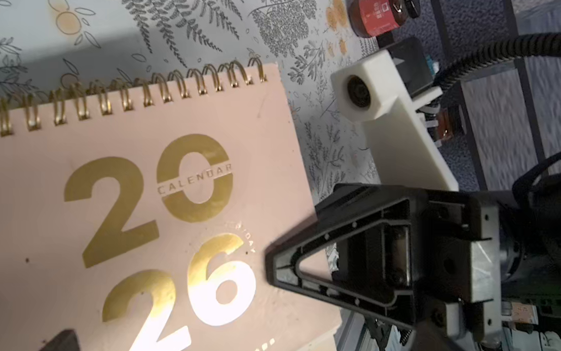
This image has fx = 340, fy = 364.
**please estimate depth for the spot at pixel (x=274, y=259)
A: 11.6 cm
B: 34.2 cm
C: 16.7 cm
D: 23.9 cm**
C: 16.7 cm

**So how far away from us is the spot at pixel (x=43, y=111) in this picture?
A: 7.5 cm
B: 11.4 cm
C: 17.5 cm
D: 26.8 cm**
B: 11.4 cm

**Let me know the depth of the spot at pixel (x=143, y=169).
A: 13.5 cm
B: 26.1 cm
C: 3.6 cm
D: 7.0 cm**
A: 13.5 cm

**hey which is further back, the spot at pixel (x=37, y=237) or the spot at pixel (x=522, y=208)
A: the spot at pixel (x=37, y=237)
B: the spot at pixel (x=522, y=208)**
B: the spot at pixel (x=522, y=208)

